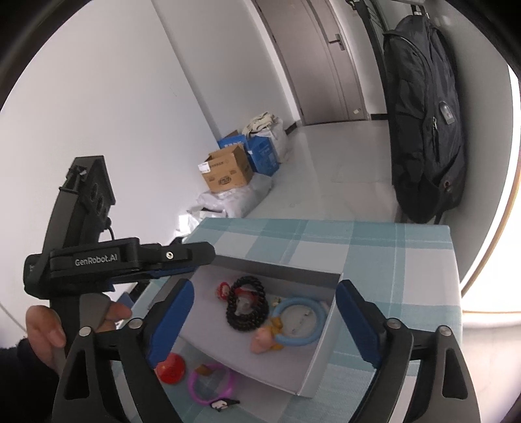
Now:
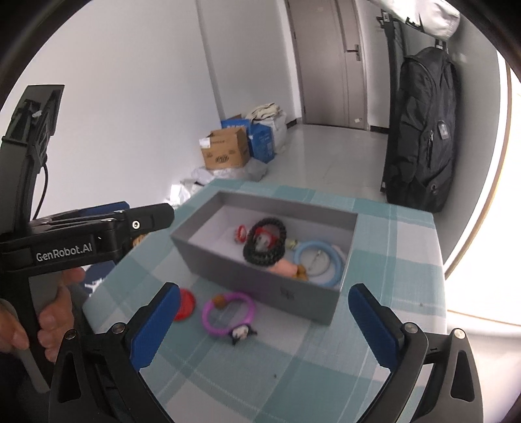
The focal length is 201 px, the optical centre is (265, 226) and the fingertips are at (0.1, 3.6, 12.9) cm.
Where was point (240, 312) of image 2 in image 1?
[224, 381]
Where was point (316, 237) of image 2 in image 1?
[300, 294]
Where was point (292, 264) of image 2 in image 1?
[272, 326]
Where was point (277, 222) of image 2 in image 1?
[255, 282]
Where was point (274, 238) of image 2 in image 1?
[255, 297]
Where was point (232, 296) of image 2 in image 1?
[215, 366]
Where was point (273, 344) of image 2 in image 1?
[255, 413]
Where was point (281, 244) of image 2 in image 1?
[261, 304]
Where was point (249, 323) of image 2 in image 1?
[228, 397]
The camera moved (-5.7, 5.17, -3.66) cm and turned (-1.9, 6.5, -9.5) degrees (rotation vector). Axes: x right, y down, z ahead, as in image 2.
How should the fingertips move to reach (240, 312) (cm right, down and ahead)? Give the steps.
Match in image 1: (224, 381)
Lens distortion: too large to triangulate
Depth ≈ 18.9 cm
Right of the camera ≈ -2.5 cm
Down from the camera ≈ 8.7 cm
From the fingertips = (right, down, depth) - fingertips = (-2.5, 8.7, 18.9) - (0.1, 3.6, 12.9) = (-2.6, 5.1, 6.0) cm
If I closed now, would that point be between the fingertips? no
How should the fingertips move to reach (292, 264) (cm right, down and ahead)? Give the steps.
Match in image 1: (272, 326)
Lens distortion: small
With the camera's turn undone = (272, 326) rotated by (1.9, -6.5, 9.5) degrees = (233, 316)
Parallax in x = 233 - 292 = -59 px
Pixels from centre = 233 - 265 = -32 px
Depth = (focal length * move right - pixels from centre * move ahead) / parallax = (201 * (-5.7) - (-32) * (-3.66)) / (-59) = (-1145.7 - 117.12) / (-59) = -1262.82 / (-59) = 21.4 cm
Right of the camera = (x - centre x) * depth / focal length = (292 - 265) * 21.4 / 201 = 2.9 cm
Down from the camera = (y - centre y) * depth / focal length = (264 - 226) * 21.4 / 201 = 4.0 cm
From the fingertips = (right, down, depth) - fingertips = (2.9, 4.0, 21.4) - (0.1, 3.6, 12.9) = (2.8, 0.4, 8.5) cm
If I closed now, would that point be between the fingertips? no
